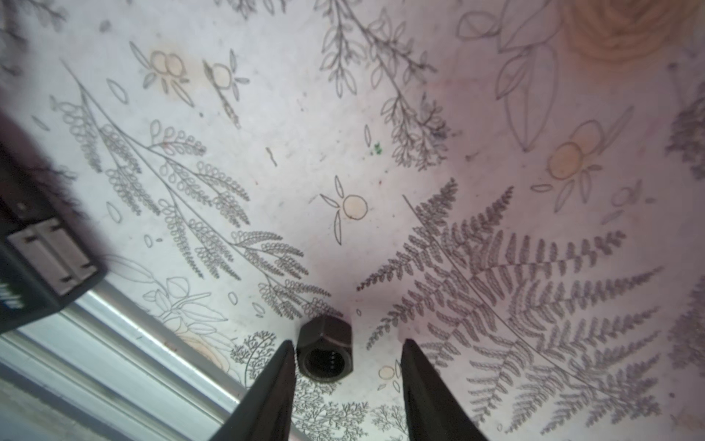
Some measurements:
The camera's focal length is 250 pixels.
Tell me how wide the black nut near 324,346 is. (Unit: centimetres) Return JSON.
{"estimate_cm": 2.0}

